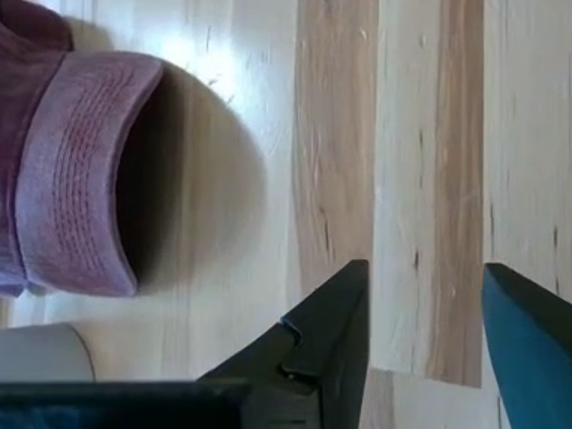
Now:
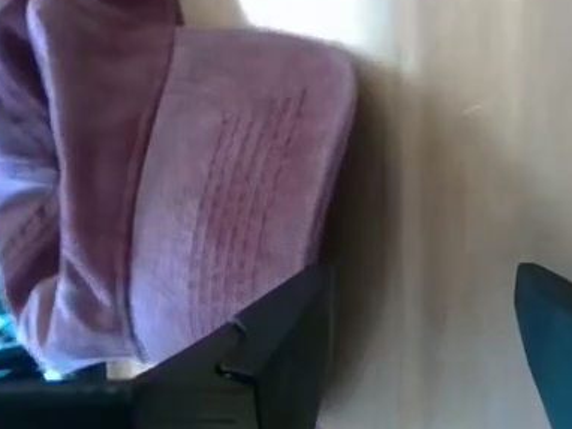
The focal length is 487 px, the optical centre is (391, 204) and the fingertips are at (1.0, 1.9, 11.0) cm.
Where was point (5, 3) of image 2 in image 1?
out of view
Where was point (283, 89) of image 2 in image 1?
[121, 75]
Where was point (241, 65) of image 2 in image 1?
[102, 65]
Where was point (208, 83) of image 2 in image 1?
[80, 74]
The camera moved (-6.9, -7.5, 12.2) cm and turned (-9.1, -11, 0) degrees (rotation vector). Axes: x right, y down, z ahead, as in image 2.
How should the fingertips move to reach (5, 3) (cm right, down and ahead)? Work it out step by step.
Match in image 1: out of view, so can't triangulate
Depth by eye ≈ 17.7 cm
Right of the camera ≈ -14.3 cm
Down from the camera ≈ -7.4 cm
From the fingertips = (right, down, depth) - fingertips = (-14.3, -7.4, 17.7) - (1.0, 1.9, 11.0) = (-15.3, -9.3, 6.7) cm
Would closing now pinch that exact spot? no
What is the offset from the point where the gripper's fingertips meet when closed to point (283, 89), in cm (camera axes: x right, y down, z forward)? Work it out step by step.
Match in image 1: (121, 75)
Lens distortion: small
Without the rotation = (121, 75) rotated by (9.1, 11, 0) degrees = (222, 3)
Shift in y = 3 - 89 = -86 px
Pixels from centre = 3 - 204 = -201 px
Depth = (focal length · move down - pixels from centre · move ahead) / shift = (487 · (-7.5) - (-201) · 12.2) / (-86) = (-3652.5 - (-2452.2)) / (-86) = -1200.3 / (-86) = 14.0 cm
Right of the camera = (x - centre x) · depth / focal length = (283 - 391) · 14.0 / 487 = -3.1 cm
Down from the camera = (y - centre y) · depth / focal length = (89 - 204) · 14.0 / 487 = -3.3 cm
From the fingertips = (right, down, depth) - fingertips = (-3.1, -3.3, 14.0) - (1.0, 1.9, 11.0) = (-4.1, -5.2, 3.0) cm
Would closing now pinch that exact spot? no
